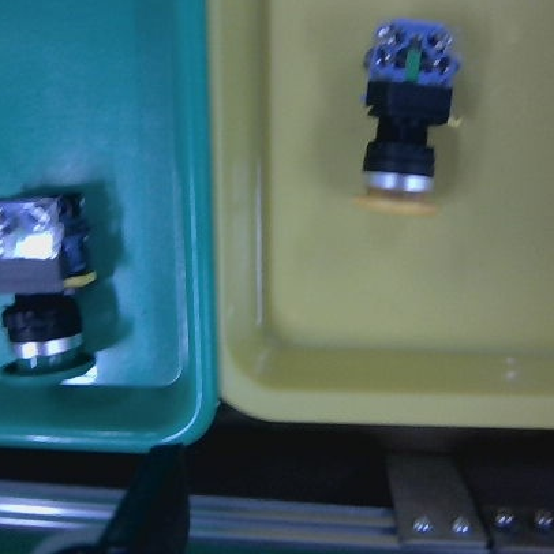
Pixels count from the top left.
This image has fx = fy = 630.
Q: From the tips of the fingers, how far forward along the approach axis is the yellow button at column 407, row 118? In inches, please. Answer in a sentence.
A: To be level with the yellow button at column 407, row 118, the gripper must still advance 3.4 in.
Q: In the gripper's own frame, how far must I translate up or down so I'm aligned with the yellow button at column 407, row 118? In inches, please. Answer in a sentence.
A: The up/down move of the end effector in its own frame that lines it up with the yellow button at column 407, row 118 is 3.6 in up.
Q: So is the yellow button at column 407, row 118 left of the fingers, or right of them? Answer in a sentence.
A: To center on the yellow button at column 407, row 118, the arm must translate right.
